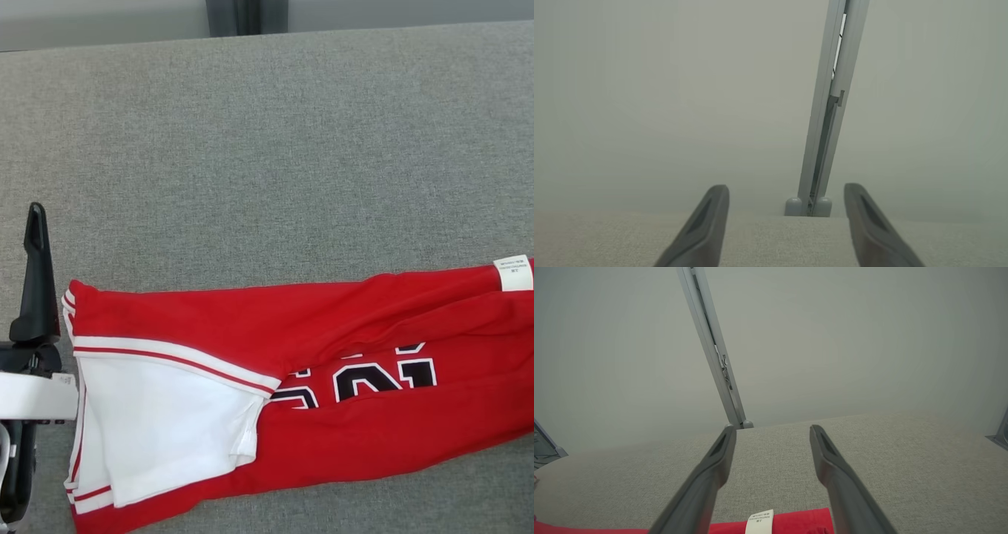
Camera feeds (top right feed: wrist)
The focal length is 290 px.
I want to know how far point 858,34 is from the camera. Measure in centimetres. 57.6 cm.
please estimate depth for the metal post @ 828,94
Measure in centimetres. 61.5 cm.
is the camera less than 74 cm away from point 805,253 Yes.
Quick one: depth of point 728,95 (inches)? 23.7 in.
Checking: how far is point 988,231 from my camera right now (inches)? 16.5 in.
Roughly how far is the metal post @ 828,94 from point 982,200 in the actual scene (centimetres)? 51.0 cm.
